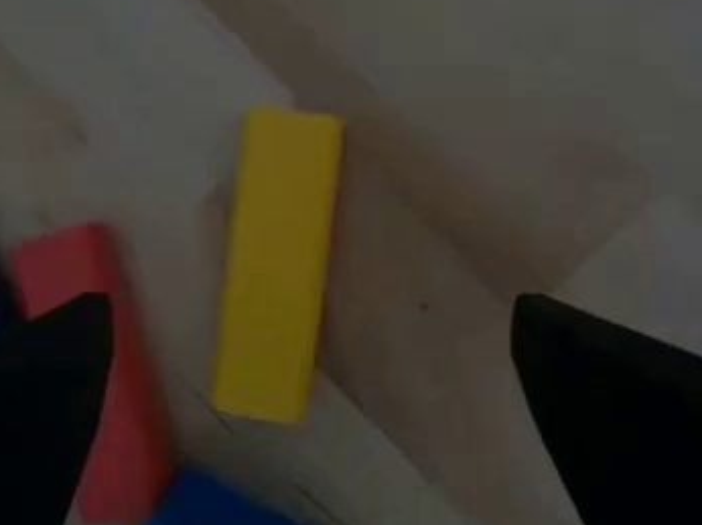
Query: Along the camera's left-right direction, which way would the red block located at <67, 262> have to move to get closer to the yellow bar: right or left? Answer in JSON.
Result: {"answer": "right"}
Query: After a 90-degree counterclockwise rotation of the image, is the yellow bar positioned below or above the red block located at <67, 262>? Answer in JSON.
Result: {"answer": "above"}
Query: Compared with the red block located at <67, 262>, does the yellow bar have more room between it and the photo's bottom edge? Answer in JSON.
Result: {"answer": "yes"}
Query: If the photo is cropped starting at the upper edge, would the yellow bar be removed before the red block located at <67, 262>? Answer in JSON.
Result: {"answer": "yes"}
